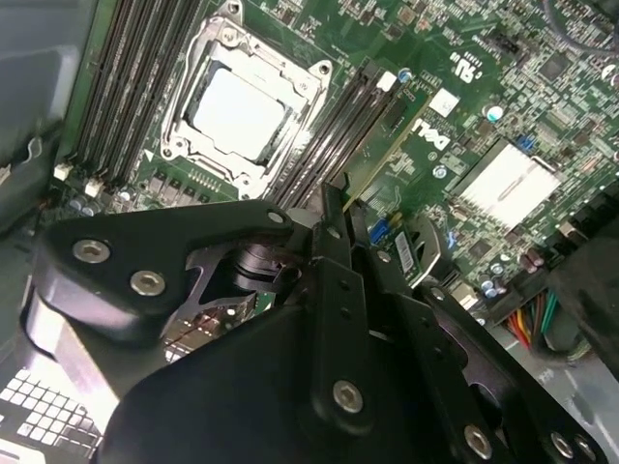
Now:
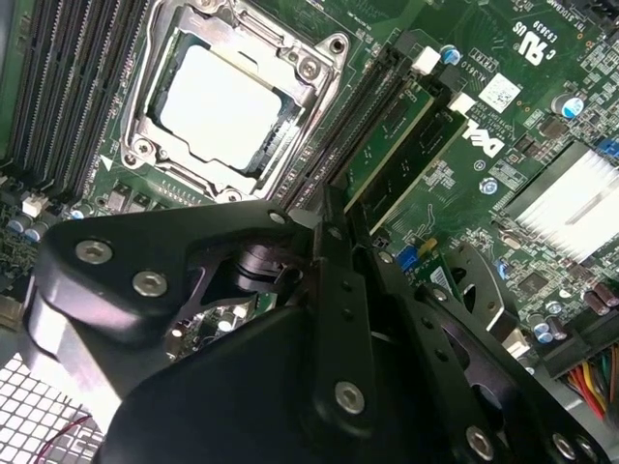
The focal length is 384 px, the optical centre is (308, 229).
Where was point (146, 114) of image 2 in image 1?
[182, 118]
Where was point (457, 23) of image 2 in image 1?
[410, 53]
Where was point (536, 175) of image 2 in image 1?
[475, 163]
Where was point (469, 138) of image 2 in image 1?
[423, 136]
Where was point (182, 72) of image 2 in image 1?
[211, 87]
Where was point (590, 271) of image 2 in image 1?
[522, 238]
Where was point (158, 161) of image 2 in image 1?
[189, 154]
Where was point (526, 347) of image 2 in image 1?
[475, 299]
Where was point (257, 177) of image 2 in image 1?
[265, 165]
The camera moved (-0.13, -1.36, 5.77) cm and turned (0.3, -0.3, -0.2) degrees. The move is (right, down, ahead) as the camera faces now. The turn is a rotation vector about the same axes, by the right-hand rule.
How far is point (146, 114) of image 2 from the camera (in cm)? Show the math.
Match in image 1: (182, 118)
Lens distortion: small
Corrected for the turn = (182, 118) rotated by (-0.3, 0.3, 0.2) degrees = (185, 120)
Disparity in x = 185 − 146 = 39 px
Pixels from centre = 185 − 308 = -123 px
Depth = (focal length × move right − pixels from centre × move ahead) / disparity = (384 × (-0.13) − (-123) × 5.77) / 39 = (-49.92 − (-709.71)) / 39 = 659.79 / 39 = 16.9 cm
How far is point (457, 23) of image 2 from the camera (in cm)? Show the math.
Match in image 1: (410, 53)
Lens distortion: small
Corrected for the turn = (410, 53) rotated by (-0.3, 0.3, 0.2) degrees = (413, 56)
Disparity in x = 413 − 457 = -44 px
Pixels from centre = 413 − 308 = 105 px
Depth = (focal length × move right − pixels from centre × move ahead) / disparity = (384 × (-0.13) − 105 × 5.77) / (-44) = (-49.92 − 605.85) / (-44) = -655.77 / (-44) = 14.9 cm
